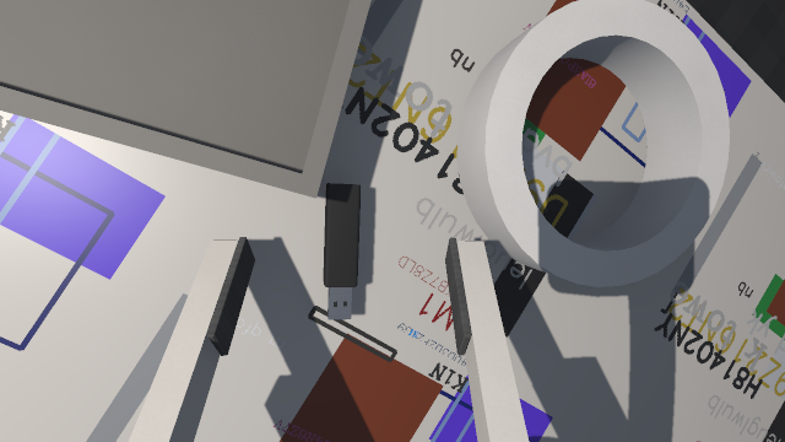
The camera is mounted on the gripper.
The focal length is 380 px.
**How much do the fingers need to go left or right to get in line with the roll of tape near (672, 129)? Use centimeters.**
right by 12.9cm

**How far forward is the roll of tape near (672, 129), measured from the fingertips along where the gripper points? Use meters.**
~0.052m

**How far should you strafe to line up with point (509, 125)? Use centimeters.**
right by 5.3cm

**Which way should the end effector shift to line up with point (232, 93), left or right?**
left

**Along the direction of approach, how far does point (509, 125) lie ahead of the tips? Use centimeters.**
~3.0cm

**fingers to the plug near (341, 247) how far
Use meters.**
~0.006m

